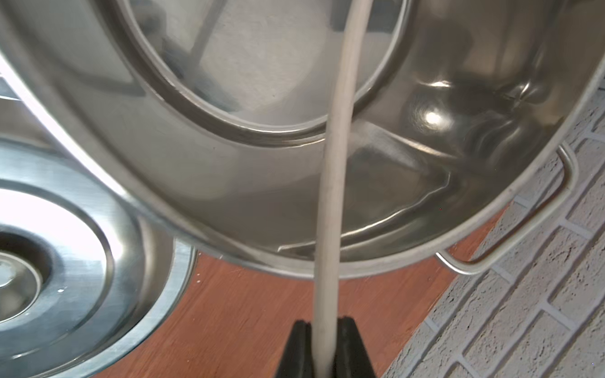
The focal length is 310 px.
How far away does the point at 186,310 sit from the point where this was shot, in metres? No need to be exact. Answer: 0.32 metres.
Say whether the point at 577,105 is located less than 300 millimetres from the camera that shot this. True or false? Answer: True.
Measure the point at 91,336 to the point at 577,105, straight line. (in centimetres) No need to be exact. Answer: 38 centimetres.
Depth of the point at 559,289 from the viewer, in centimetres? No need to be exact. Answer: 43 centimetres.
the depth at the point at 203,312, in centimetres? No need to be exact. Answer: 33 centimetres.
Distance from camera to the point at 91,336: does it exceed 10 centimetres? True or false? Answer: True.
